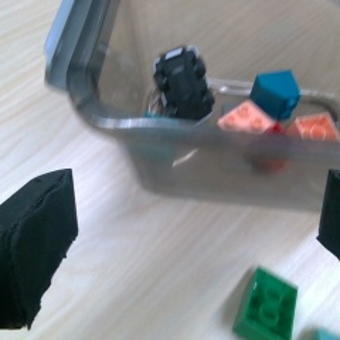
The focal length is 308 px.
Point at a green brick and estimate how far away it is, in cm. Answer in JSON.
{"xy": [265, 302], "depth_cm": 20.8}
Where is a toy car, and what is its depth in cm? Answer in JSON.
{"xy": [182, 81], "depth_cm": 25.3}
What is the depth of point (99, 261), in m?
0.24
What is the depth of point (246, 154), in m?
0.14
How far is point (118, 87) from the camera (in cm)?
20.7
